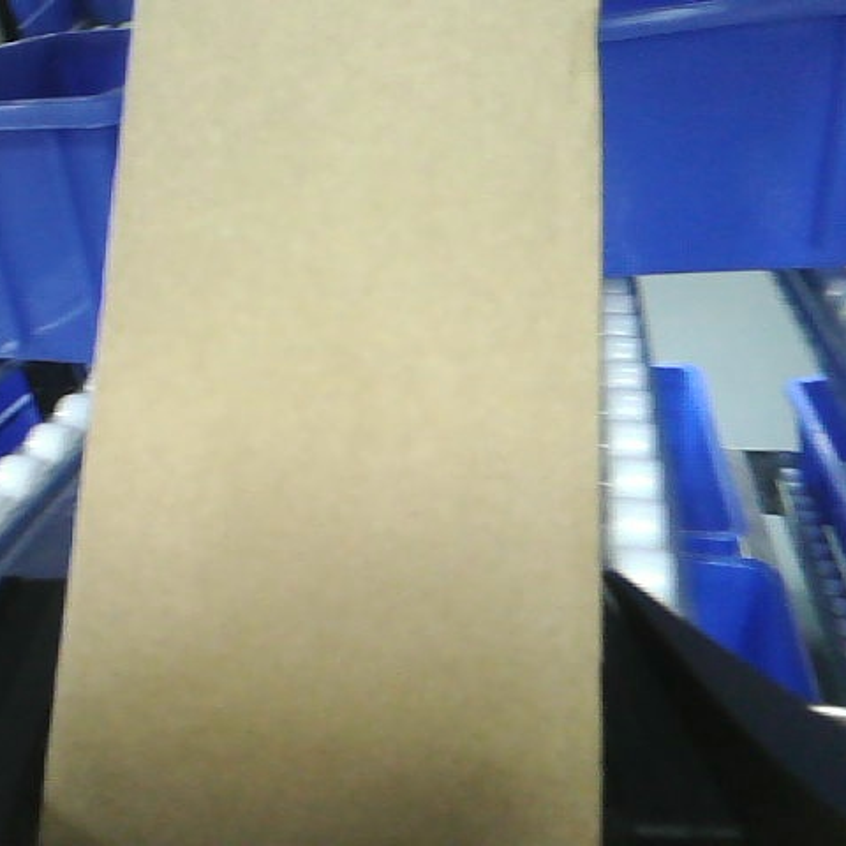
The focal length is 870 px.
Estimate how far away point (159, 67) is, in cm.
9.2
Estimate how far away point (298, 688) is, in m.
0.080
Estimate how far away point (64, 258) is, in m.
0.551
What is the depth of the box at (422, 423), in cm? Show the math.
Actual span ~ 4.9 cm
Opposite edges: (94, 423), (600, 423)
Apparent span = 600 - 94 = 506 px
Distance from the camera = focal length * actual span / apparent span = 870 * 4.9 / 506 = 8.4 cm
